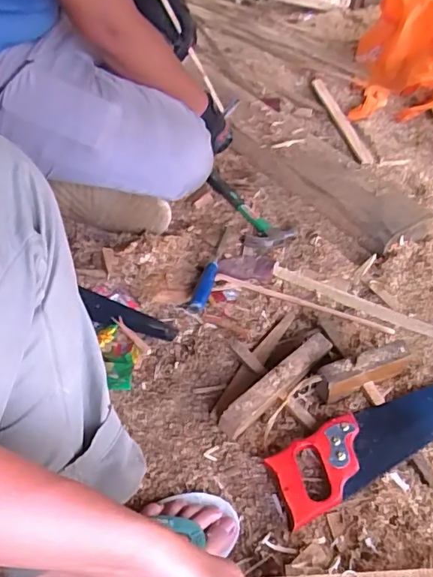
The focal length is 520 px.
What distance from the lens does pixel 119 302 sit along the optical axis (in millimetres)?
829

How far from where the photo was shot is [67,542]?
12.54 inches

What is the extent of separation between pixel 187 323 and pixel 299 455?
0.265 m

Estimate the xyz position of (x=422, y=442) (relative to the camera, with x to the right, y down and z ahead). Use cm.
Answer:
(26.4, 19.7, 64.3)

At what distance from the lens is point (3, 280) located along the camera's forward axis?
1.191 feet

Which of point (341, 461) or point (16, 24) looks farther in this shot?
point (16, 24)

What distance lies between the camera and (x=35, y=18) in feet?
2.755

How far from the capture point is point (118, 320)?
0.791 metres

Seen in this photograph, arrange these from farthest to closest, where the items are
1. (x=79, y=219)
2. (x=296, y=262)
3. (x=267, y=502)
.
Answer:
(x=79, y=219)
(x=296, y=262)
(x=267, y=502)

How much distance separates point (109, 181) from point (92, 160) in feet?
0.165

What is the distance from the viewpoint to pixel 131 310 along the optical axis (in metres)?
0.817

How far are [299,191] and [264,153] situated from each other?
117 mm

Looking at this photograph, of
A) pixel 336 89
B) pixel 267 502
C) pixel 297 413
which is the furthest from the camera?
pixel 336 89

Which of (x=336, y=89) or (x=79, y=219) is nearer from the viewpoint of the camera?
(x=79, y=219)

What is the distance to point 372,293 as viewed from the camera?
827 mm

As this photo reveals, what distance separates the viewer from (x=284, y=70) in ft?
4.504

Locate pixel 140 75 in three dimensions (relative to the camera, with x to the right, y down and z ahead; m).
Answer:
(-0.132, -0.371, 0.926)

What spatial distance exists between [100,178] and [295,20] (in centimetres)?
101.0

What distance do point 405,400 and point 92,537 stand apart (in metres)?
0.490

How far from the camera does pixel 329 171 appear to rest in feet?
3.267

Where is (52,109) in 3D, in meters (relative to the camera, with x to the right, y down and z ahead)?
(-0.253, -0.276, 0.819)

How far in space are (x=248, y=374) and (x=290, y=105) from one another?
2.706ft

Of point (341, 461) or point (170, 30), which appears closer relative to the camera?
point (341, 461)
